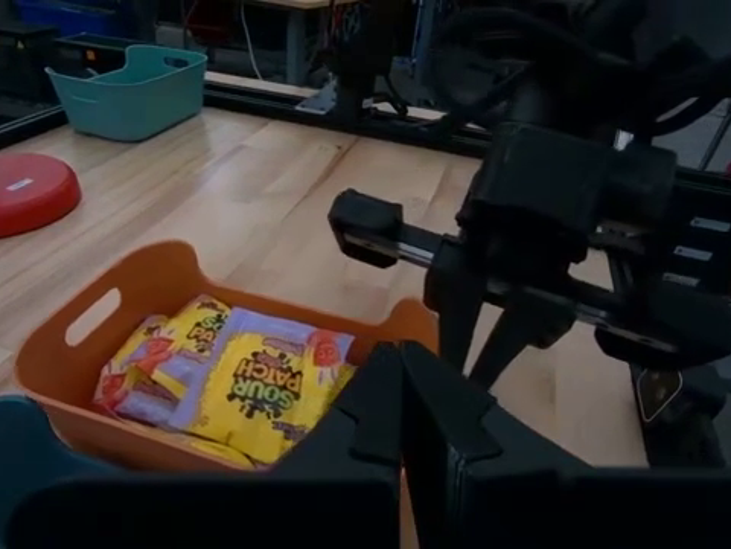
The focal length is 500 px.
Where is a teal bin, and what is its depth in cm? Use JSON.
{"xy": [125, 104], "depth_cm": 62.9}
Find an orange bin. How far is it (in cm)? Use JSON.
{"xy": [156, 279], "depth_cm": 33.4}
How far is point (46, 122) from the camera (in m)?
0.672
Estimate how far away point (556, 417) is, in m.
0.339
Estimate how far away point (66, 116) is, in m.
0.694
